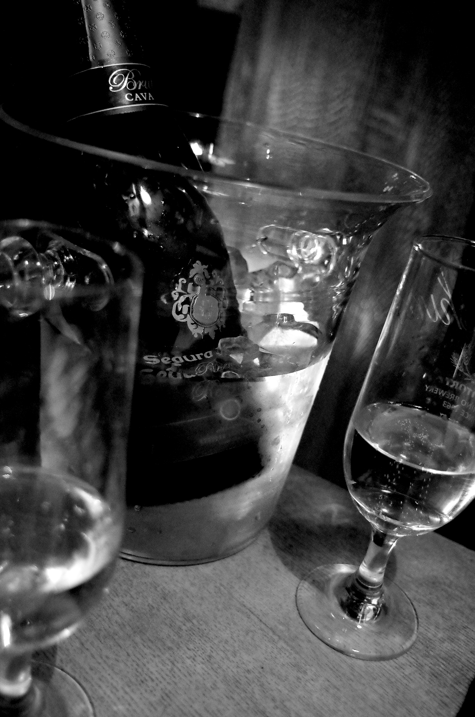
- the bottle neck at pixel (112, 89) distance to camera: 20 in
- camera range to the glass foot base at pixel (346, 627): 20 in
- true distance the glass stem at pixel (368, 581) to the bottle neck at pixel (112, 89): 11 in
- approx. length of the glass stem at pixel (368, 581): 2 in
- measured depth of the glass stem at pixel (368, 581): 20 in
